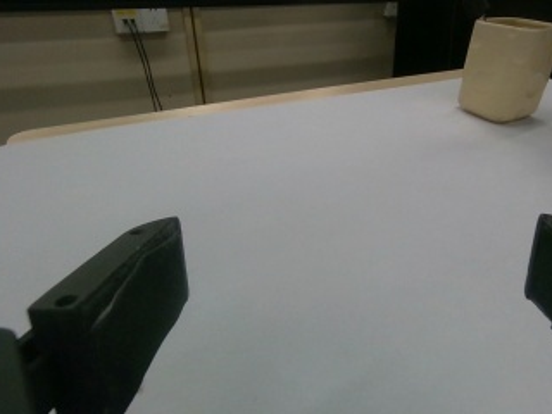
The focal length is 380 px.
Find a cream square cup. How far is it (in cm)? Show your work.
Pixel: (513, 43)
Edge pixels: (466, 56), (547, 79)
Span in pixels = sqrt((547 - 466)**2 + (79 - 56)**2) = 84 px
Physical span ~ 9.9 cm
Distance = focal length * physical span / span in pixels = 380 * 9.9 / 84 = 44.8 cm
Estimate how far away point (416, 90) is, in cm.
56.6
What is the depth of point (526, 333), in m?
0.209
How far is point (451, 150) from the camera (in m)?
0.398
